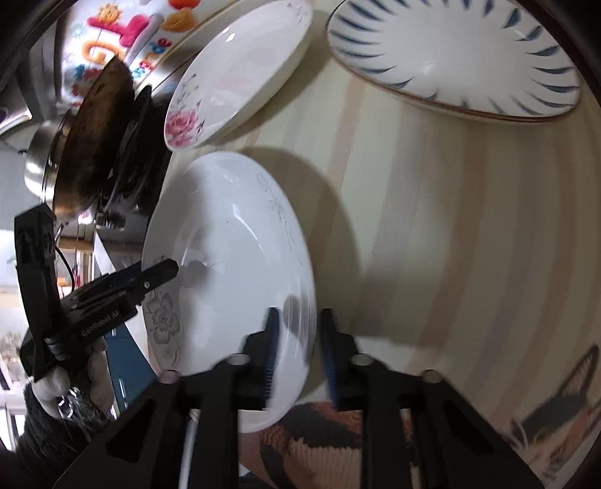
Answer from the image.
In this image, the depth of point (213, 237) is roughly 173 mm.
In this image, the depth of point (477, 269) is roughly 82 mm.
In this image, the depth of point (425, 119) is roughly 94 mm.
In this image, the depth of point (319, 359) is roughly 127 mm.
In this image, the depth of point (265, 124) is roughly 154 mm.
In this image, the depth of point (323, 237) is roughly 126 mm.
